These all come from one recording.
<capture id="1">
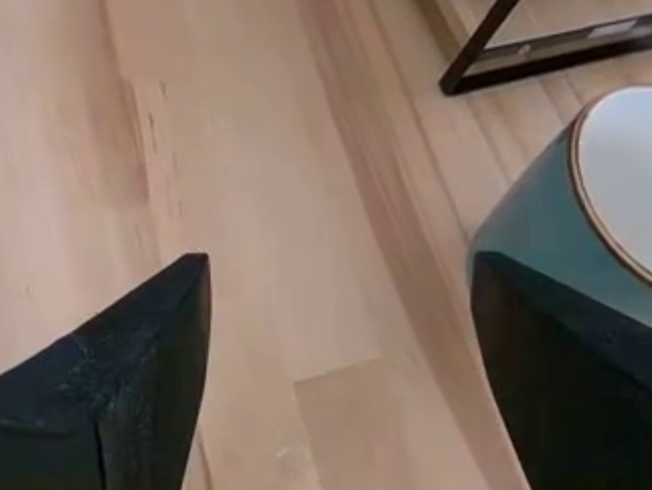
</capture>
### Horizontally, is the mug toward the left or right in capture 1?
right

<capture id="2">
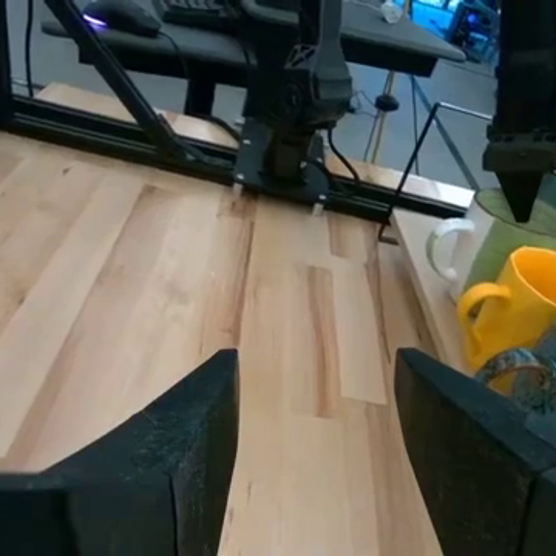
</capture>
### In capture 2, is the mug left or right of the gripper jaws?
right

